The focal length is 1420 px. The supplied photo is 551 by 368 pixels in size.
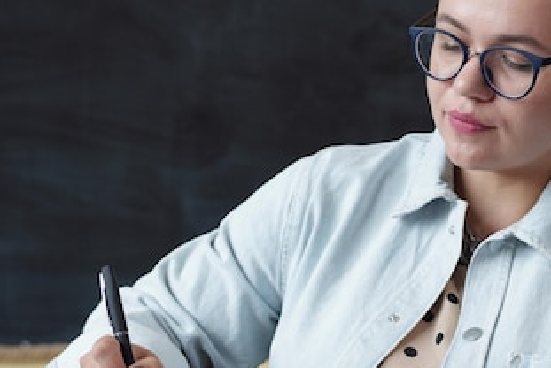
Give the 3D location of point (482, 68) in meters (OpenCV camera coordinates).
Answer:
(0.24, -0.13, 1.65)

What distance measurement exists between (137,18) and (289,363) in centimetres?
123

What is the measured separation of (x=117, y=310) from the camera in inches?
61.2

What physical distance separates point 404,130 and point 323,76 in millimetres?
210

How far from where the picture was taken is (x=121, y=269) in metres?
2.78

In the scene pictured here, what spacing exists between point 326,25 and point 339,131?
0.22 m

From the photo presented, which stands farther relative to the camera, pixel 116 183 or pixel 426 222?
pixel 116 183

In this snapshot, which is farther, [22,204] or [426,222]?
[22,204]

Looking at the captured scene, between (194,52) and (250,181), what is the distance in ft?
0.93

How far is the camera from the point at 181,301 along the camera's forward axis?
180 centimetres

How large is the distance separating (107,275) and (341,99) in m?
1.46

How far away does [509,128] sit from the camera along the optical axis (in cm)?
167

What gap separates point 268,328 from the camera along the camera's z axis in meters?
1.87

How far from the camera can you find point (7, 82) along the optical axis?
2.72m

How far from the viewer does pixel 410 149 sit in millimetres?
1869

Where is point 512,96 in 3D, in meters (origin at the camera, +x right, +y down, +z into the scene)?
(0.28, -0.10, 1.65)

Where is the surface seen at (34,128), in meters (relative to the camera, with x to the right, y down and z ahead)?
(-0.46, -0.11, 2.74)

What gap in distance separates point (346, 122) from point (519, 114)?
1.29 m

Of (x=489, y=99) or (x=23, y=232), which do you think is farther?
(x=23, y=232)

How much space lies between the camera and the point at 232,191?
2839mm

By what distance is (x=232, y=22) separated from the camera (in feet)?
9.37
